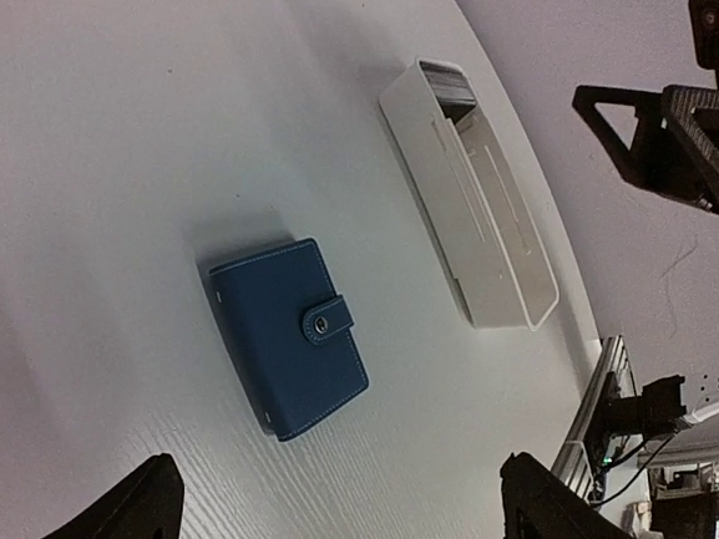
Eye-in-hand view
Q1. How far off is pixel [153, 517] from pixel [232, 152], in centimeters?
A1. I'd say 23.2 centimeters.

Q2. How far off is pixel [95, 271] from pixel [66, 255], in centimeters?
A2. I'd say 1.8 centimeters.

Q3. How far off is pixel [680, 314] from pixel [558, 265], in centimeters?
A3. I'd say 28.4 centimeters.

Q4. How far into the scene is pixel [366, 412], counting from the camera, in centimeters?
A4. 28.6 centimeters.

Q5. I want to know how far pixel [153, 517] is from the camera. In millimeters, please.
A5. Its depth is about 77 millimeters.

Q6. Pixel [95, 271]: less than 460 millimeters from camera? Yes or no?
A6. yes

